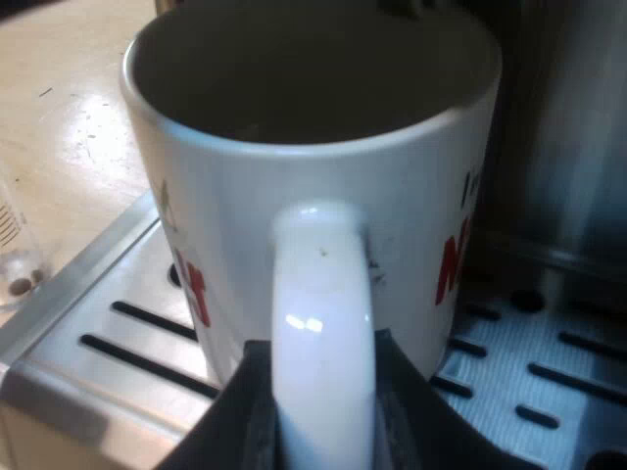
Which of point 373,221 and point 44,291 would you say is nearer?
point 373,221

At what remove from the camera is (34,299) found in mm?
214

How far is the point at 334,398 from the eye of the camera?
0.291ft

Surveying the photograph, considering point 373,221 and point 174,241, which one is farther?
point 174,241

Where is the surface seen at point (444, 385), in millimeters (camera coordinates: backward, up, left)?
(-178, -41, -36)

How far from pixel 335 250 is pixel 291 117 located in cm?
8.6

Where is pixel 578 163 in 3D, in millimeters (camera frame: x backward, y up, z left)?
(-184, 25, -78)

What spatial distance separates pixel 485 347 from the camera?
0.610 ft

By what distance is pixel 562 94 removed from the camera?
0.172m

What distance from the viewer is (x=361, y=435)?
3.54 inches

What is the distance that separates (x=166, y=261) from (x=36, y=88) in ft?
0.932

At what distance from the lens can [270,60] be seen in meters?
0.169

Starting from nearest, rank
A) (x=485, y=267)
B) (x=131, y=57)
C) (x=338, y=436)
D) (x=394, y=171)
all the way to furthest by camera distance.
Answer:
1. (x=338, y=436)
2. (x=394, y=171)
3. (x=131, y=57)
4. (x=485, y=267)

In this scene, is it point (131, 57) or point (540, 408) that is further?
point (540, 408)

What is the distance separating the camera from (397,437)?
8.0cm

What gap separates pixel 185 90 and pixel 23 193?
0.234 metres

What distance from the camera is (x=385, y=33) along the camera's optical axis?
0.162 meters

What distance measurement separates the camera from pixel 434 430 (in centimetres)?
7.6

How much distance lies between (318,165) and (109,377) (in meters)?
0.113

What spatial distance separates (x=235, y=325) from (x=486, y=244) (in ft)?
0.344

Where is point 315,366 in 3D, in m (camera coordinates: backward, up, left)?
(-0.090, -0.018, 0.001)

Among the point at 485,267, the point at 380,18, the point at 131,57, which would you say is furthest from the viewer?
the point at 485,267

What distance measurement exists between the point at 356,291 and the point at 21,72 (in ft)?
1.447
